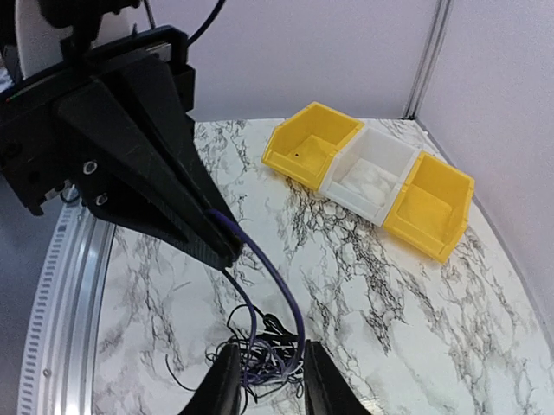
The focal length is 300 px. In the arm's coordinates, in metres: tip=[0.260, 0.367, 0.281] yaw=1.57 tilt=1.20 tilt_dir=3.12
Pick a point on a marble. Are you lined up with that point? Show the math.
Marble: pixel (428, 337)
Where the gripper would land if lowered vertically: (257, 408)
Gap right in the picture ≈ 0.237 m
Gap up in the picture ≈ 0.075 m
Picture right, in the arm's axes = (cos(yaw), sin(yaw)) = (cos(1.57), sin(1.57)) = (0.001, 1.000)
Picture up, in the arm's axes = (-sin(yaw), cos(yaw)) = (-1.000, 0.001)
Move = gap right × picture right + gap up × picture up = 0.237 × (0.001, 1.000) + 0.075 × (-1.000, 0.001) = (-0.075, 0.237) m
New position = tip + move = (0.260, 0.367) + (-0.075, 0.237) = (0.185, 0.604) m
Length of the move = √((-0.075)² + 0.237²) = 0.249 m
Lined up (within 0.02 m)? 0.249 ≥ 0.02, so no
